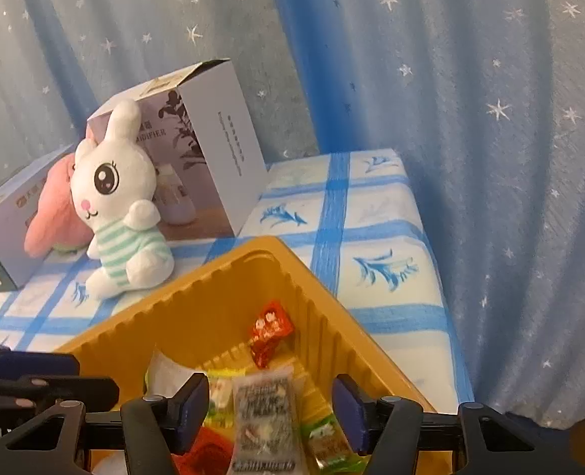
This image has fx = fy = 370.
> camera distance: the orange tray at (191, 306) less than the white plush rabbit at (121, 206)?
Yes.
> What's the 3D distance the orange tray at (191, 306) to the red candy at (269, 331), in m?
Approximately 0.061m.
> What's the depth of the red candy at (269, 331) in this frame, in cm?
Approximately 25.8cm.
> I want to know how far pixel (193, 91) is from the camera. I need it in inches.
Approximately 13.9in.
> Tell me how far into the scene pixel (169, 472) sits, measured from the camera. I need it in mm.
Approximately 56mm.
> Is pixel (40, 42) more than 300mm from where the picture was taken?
Yes.
